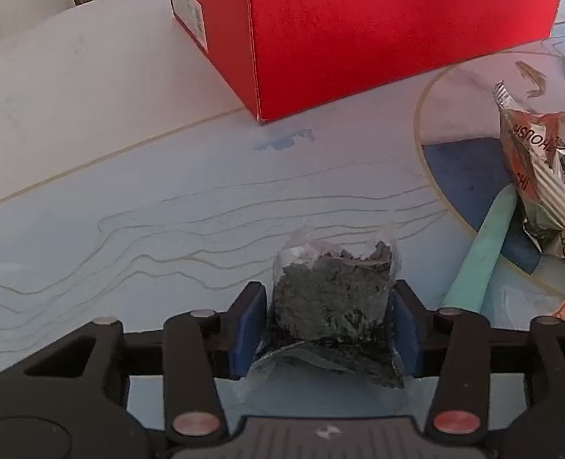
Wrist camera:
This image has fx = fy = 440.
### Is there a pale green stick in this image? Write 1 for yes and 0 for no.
1

